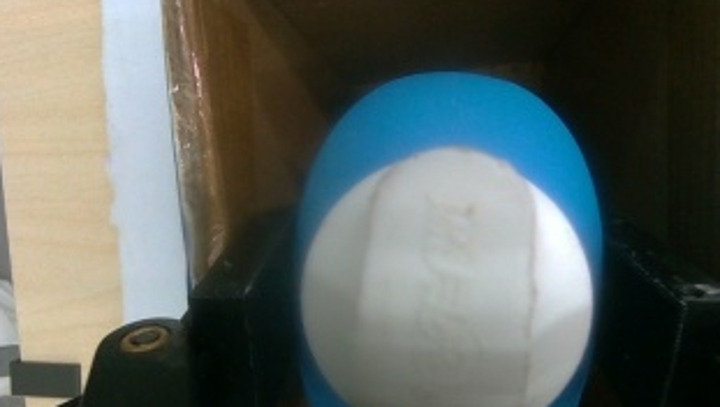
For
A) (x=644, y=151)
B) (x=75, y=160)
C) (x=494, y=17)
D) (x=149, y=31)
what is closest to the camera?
(x=644, y=151)

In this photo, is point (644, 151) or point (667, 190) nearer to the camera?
point (667, 190)

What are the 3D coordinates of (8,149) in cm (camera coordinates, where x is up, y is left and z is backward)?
(3.2, 21.2, -31.5)

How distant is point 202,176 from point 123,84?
225 mm

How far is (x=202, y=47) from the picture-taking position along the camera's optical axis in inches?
3.66

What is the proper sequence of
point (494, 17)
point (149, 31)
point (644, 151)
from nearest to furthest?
point (644, 151) → point (494, 17) → point (149, 31)

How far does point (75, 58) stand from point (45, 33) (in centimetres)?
2.6

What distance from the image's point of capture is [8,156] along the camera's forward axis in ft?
1.035

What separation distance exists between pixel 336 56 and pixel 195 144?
107mm

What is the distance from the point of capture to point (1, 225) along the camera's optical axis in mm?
1061

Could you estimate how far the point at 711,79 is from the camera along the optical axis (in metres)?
0.091

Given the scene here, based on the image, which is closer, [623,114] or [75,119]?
[623,114]

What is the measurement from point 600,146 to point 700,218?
77mm

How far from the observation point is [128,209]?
287 millimetres

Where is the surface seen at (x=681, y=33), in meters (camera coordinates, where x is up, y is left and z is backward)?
(0.035, -0.066, -0.101)

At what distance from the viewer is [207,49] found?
9.5 centimetres

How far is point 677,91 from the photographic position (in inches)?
4.10

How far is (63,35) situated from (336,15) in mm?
226

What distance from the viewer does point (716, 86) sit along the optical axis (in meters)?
0.089

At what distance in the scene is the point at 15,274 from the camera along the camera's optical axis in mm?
316

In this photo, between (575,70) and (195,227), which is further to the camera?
(575,70)

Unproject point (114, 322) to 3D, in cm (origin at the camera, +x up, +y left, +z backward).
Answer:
(-6.9, 14.2, -29.6)

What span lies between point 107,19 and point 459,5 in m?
0.220
